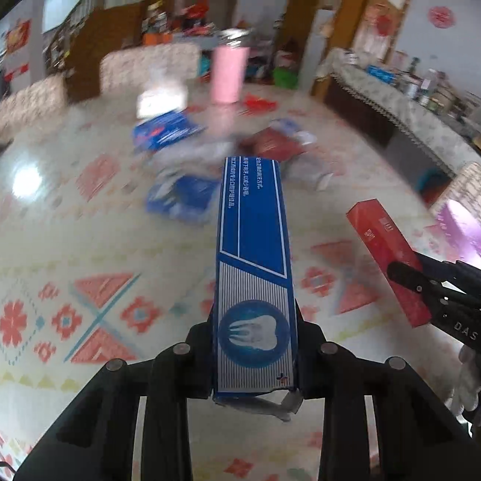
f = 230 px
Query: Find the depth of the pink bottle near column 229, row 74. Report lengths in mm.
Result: 386 mm, roughly.
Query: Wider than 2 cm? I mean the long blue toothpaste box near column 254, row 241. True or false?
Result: True.
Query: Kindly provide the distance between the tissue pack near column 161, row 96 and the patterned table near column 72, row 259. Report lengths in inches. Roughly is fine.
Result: Straight line: 14 in.
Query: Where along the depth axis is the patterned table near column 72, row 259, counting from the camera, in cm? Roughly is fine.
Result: 18 cm from the camera.
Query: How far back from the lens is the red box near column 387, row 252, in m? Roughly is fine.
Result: Its depth is about 0.19 m.
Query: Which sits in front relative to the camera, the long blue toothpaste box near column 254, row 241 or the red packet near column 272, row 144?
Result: Pretty sure it's the long blue toothpaste box.
